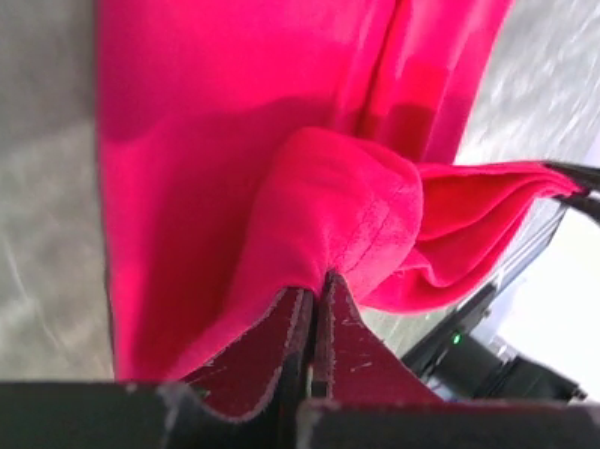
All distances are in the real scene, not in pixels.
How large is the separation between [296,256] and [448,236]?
9.1cm

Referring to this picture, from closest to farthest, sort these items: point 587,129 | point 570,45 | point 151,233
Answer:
point 151,233
point 570,45
point 587,129

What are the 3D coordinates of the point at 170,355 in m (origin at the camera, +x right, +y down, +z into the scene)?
(-0.049, 0.050, 0.229)

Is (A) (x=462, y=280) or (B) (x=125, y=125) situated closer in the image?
(B) (x=125, y=125)

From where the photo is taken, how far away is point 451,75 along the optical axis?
0.886 ft

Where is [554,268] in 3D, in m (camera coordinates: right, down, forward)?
(0.370, 0.063, 0.831)

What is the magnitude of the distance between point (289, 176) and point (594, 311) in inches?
30.75

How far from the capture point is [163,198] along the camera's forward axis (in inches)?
7.24

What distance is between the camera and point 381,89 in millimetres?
222

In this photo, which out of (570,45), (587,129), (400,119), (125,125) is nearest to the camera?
(125,125)

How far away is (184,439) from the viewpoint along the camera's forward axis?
4.0 cm

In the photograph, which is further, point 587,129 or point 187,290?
point 587,129

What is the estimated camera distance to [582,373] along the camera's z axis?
0.871 m

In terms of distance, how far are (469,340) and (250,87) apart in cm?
51.1

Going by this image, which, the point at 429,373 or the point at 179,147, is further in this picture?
the point at 429,373

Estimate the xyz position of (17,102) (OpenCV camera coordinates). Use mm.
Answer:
(-66, -28, 141)

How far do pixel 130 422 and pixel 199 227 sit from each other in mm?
171

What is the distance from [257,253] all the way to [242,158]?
5.3cm

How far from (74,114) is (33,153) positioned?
14 millimetres

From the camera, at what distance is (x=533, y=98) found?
0.411 m

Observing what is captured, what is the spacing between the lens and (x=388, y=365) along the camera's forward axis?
0.086 meters

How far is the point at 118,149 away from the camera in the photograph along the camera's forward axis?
0.532 feet

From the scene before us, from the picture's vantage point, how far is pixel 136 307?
0.674ft
